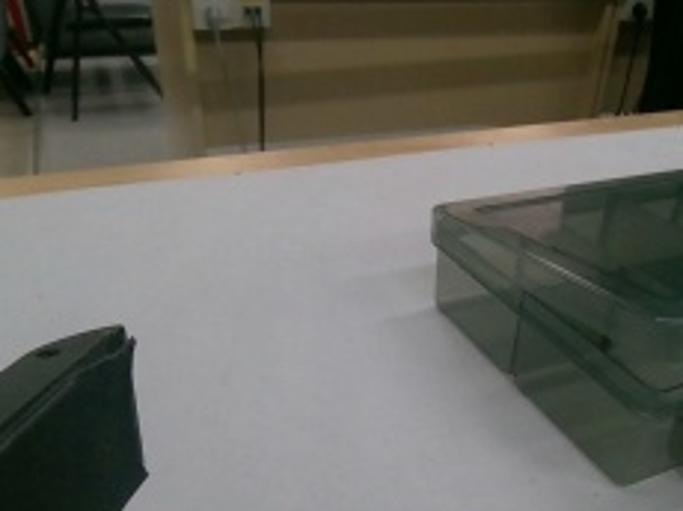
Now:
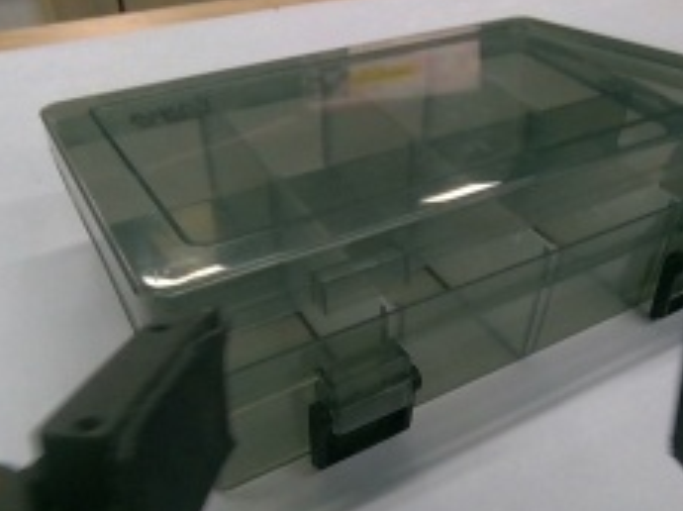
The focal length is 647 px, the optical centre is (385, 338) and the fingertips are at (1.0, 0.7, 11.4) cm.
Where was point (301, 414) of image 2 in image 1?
[679, 431]
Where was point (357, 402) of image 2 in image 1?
out of view
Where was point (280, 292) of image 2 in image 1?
out of view
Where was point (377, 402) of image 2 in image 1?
out of view
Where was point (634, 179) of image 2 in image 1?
out of view
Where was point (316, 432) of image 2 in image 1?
out of view
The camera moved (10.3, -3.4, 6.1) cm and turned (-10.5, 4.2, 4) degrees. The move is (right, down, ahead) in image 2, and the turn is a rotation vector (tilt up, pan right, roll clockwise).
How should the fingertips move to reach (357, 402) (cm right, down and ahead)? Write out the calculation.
In image 1: out of view, so can't triangulate
Estimated depth ≈ 14.6 cm
Right of the camera = (x - centre x) · depth / focal length = (357 - 385) · 14.6 / 647 = -0.6 cm
Down from the camera = (y - centre y) · depth / focal length = (402 - 338) · 14.6 / 647 = 1.4 cm
From the fingertips = (right, down, depth) - fingertips = (-0.6, 1.4, 14.6) - (1.0, 0.7, 11.4) = (-1.6, 0.7, 3.2) cm
Would closing now pinch that exact spot? no
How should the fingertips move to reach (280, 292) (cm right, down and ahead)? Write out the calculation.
In image 1: out of view, so can't triangulate
Estimated depth ≈ 13.0 cm
Right of the camera = (x - centre x) · depth / focal length = (280 - 385) · 13.0 / 647 = -2.1 cm
Down from the camera = (y - centre y) · depth / focal length = (292 - 338) · 13.0 / 647 = -0.9 cm
From the fingertips = (right, down, depth) - fingertips = (-2.1, -0.9, 13.0) - (1.0, 0.7, 11.4) = (-3.1, -1.6, 1.6) cm
Would closing now pinch that exact spot? no
